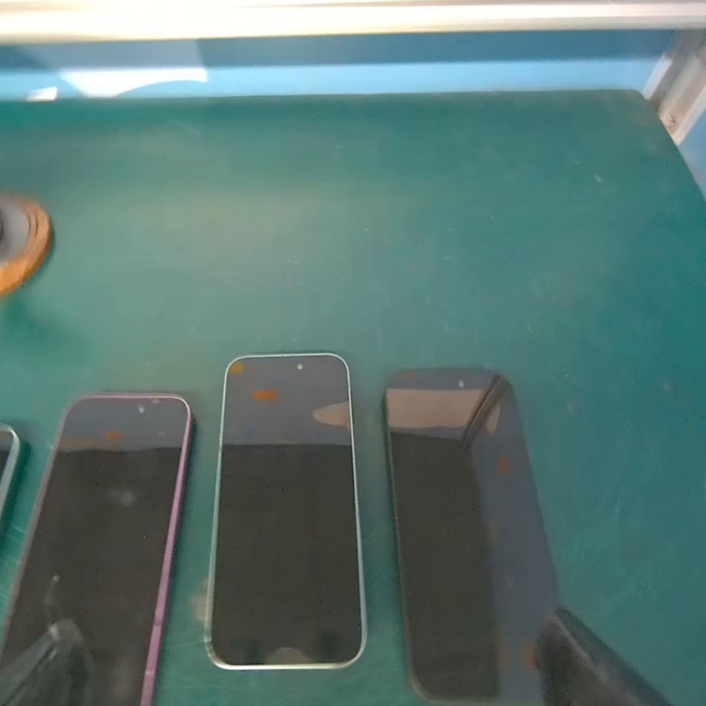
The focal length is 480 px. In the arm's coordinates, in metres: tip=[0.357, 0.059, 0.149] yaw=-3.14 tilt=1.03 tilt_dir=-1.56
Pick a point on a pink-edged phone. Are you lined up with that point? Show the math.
Pink-edged phone: at (107, 516)
Where the gripper would land, going straight down: (303, 666)
Error right in the picture ≈ -0.098 m
Error up in the picture ≈ 0.061 m
Picture right, in the arm's axes = (cos(yaw), sin(yaw)) = (cos(-3.14), sin(-3.14)) = (-1.000, -0.002)
Picture up, in the arm's axes = (-sin(yaw), cos(yaw)) = (0.002, -1.000)
Move = error right × picture right + error up × picture up = -0.098 × (-1.000, -0.002) + 0.061 × (0.002, -1.000) = (0.098, -0.061) m
Target = tip + move = (0.357, 0.059) + (0.098, -0.061) = (0.455, -0.002) m
Length of the move = √(0.098² + (-0.061)²) = 0.115 m
Lined up (within 0.02 m)? 0.115 ≥ 0.02, so no
